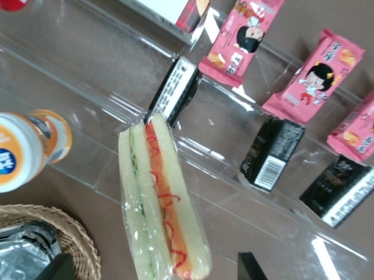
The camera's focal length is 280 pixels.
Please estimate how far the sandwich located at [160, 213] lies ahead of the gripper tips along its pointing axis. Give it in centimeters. Still 5.2 centimeters.
